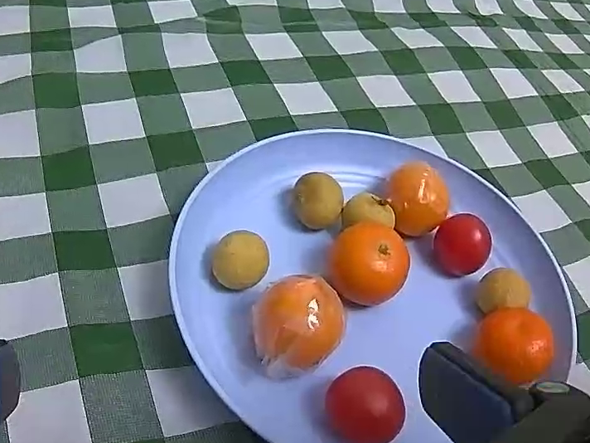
Trimming a strip off just one side edge, which side, left or right, would you crop to cut out the red tomato seen at (362,402) but keep the yellow fruit seen at (242,252)?
Right.
If y increases upward from the bottom of the image, is the y of the yellow fruit seen at (242,252) minus the y of the red tomato seen at (362,402) negative or positive?
Positive.
Turned a quarter turn counterclockwise, would the red tomato seen at (362,402) sit above the yellow fruit seen at (242,252) in the picture?
Yes.
